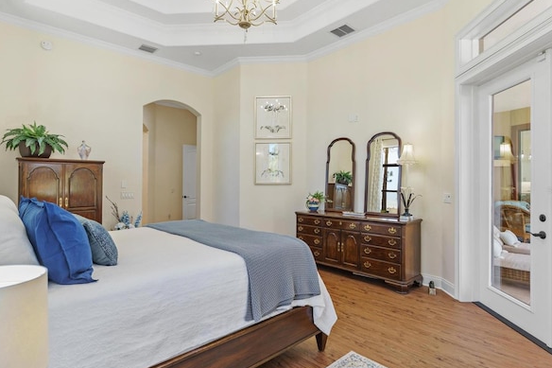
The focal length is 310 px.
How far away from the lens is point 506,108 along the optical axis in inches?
112

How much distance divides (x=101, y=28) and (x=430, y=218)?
196 inches

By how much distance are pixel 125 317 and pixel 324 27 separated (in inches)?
165

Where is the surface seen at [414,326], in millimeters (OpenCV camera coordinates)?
(1209, 1246, 2655)

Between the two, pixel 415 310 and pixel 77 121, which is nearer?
pixel 415 310

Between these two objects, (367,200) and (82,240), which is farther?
(367,200)

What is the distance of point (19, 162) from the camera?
11.6 feet

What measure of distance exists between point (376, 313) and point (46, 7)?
514 centimetres

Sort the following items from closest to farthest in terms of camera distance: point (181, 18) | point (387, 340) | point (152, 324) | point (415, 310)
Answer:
point (152, 324), point (387, 340), point (415, 310), point (181, 18)

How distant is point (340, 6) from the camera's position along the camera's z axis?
4014mm

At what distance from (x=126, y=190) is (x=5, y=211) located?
358cm

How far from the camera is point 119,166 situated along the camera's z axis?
478 cm

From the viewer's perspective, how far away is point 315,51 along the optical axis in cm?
494

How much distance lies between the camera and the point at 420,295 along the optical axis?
11.2ft

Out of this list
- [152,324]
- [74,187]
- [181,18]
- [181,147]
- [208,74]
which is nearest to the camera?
[152,324]

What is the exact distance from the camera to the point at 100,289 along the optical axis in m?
1.35

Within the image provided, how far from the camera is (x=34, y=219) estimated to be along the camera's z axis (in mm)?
1457

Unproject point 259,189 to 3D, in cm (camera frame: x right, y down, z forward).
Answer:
(-27, 10, 517)

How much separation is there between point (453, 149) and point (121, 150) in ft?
15.0

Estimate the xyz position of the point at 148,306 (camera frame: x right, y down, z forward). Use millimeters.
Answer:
(-595, 572, 1441)

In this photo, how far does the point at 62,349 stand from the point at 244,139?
425 centimetres

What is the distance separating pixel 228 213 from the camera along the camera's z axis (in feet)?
17.7

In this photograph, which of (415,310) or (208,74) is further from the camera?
(208,74)
